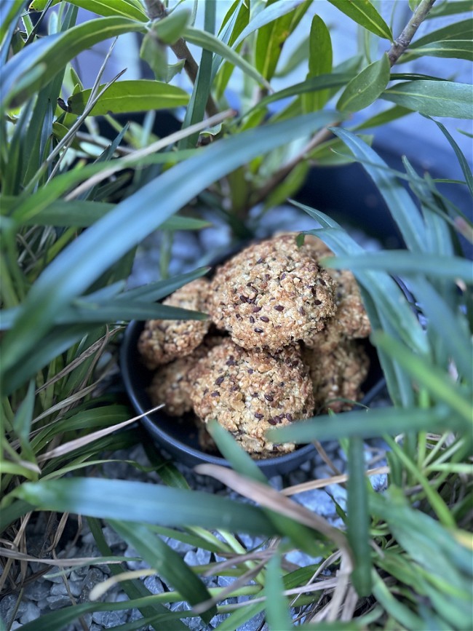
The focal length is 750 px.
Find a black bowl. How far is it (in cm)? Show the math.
Position in the image: (185, 425)
Edge pixels: (131, 401), (367, 405)
Size in the image = sqrt((367 - 131)^2 + (405 - 401)^2) = 236 px
Actual size: about 13.4 cm
Depth = focal length * actual size / size in the image = 750 * 13.4 / 236 = 42.6 cm
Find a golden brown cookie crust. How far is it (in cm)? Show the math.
Position in the image: (271, 295)
Edge pixels: (208, 306), (333, 284)
Size in the image = sqrt((333 - 208)^2 + (306 - 284)^2) = 127 px
Actual size: about 6.5 cm
Depth = focal length * actual size / size in the image = 750 * 6.5 / 127 = 38.4 cm
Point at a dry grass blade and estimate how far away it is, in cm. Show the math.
Position in the image: (150, 151)
Edge pixels: (65, 197), (233, 110)
Size in the image = sqrt((233 - 65)^2 + (197 - 110)^2) = 189 px
Actual size: about 8.2 cm
Depth = focal length * actual size / size in the image = 750 * 8.2 / 189 = 32.5 cm
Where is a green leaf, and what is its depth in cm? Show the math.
Position in the image: (145, 503)
Edge pixels: (18, 488), (269, 521)
Size in the image = sqrt((269 - 18)^2 + (521 - 488)^2) = 253 px
Actual size: about 10.1 cm
Depth = focal length * actual size / size in the image = 750 * 10.1 / 253 = 29.9 cm
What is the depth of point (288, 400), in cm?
38.3
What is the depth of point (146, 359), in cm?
43.8
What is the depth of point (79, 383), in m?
0.392
